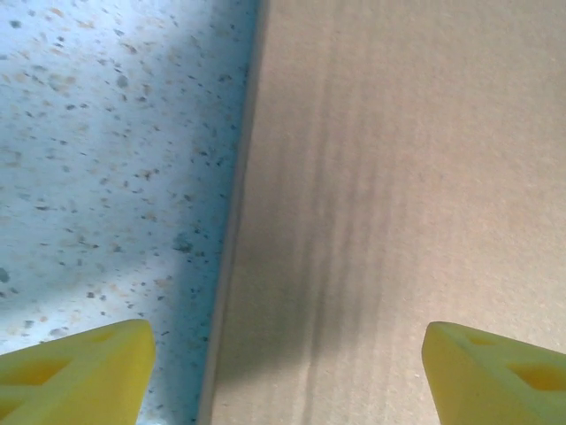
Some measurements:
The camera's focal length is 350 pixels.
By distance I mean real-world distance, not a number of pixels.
Point (x=87, y=59) from point (x=183, y=173), distance? -> Roughly 5.7 centimetres in a straight line.
Give the depth of point (x=159, y=178) relative to the camera. -> I'd estimate 14.6 centimetres.
Work out how far point (x=77, y=258) is from point (x=156, y=400). -> Approximately 6.7 centimetres.
What's the camera depth reading for point (x=156, y=400)? -> Roughly 14.2 centimetres from the viewpoint.
depth of point (x=125, y=124) -> About 14.1 centimetres from the camera.
What's the depth to point (x=183, y=173)? -> Point (x=183, y=173) sits about 15.0 centimetres away.
point (x=197, y=50) vs point (x=77, y=258), which is further away -> Point (x=197, y=50) is deeper.
